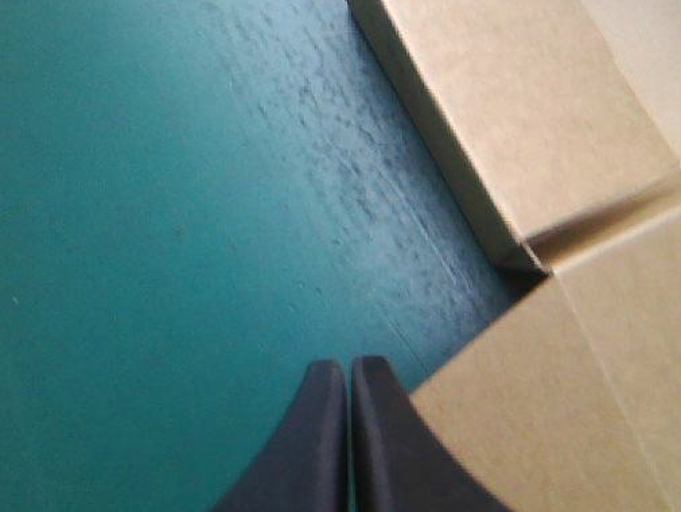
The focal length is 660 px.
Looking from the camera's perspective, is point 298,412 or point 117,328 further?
point 117,328

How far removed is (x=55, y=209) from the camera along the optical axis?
393 mm

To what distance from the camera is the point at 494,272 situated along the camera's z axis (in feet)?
1.146

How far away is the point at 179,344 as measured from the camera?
370mm

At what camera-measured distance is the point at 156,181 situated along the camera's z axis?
38.5cm

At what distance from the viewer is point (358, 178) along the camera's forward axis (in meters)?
0.367

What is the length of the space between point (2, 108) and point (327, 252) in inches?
8.75

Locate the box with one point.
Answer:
(614, 388)

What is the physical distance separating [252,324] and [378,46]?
0.163m

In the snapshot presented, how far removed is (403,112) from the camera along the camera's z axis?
1.207 feet

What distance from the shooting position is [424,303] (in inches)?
13.89

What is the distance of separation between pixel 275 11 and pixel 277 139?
0.078m

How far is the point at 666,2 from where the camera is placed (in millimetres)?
349

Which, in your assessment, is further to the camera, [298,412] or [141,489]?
[141,489]

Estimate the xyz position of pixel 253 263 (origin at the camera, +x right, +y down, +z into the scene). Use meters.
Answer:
(-0.048, 0.004, 0.370)

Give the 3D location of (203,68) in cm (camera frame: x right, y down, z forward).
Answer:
(-8.1, -11.1, 39.0)

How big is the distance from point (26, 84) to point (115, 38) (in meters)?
0.062
